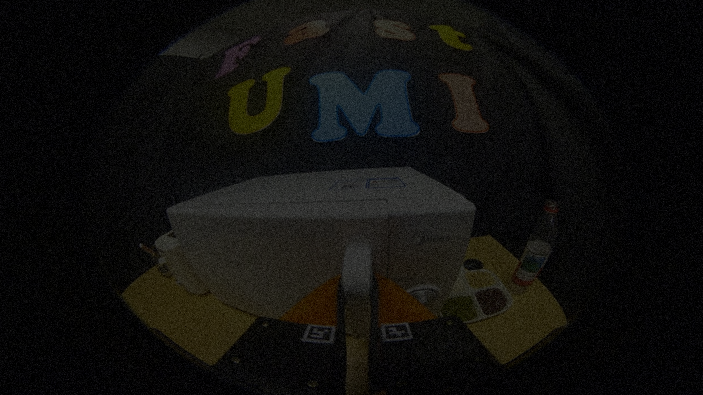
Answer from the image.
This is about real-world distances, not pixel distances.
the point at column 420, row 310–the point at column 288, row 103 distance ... 0.68 metres
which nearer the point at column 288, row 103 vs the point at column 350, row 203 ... The point at column 350, row 203
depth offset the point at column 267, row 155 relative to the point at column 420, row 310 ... 0.50 metres
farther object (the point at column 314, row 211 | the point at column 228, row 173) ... The point at column 228, row 173
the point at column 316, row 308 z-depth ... 0.08 metres
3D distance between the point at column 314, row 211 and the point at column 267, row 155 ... 0.56 metres
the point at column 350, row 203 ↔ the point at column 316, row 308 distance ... 0.08 metres
